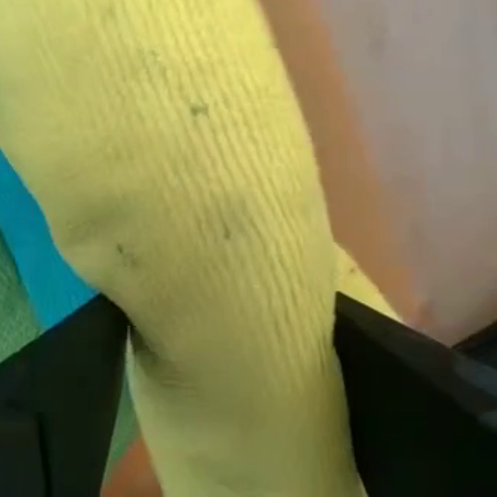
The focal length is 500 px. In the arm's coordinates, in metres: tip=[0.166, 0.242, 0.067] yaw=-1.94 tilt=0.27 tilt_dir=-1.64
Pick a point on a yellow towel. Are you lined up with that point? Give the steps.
Yellow towel: at (185, 179)
Spot straight below the gripper: (237, 310)
Error right in the picture ≈ -0.015 m
Error up in the picture ≈ 0.033 m
Picture right, in the arm's axes = (cos(yaw), sin(yaw)) = (cos(-1.94), sin(-1.94)) = (-0.361, -0.933)
Picture up, in the arm's axes = (-sin(yaw), cos(yaw)) = (0.933, -0.361)
Move = error right × picture right + error up × picture up = -0.015 × (-0.361, -0.933) + 0.033 × (0.933, -0.361) = (0.036, 0.002) m
Target = tip + move = (0.166, 0.242) + (0.036, 0.002) = (0.202, 0.244) m
Length of the move = √(0.036² + 0.002²) = 0.036 m
Lined up (within 0.02 m)? 0.036 ≥ 0.02, so no
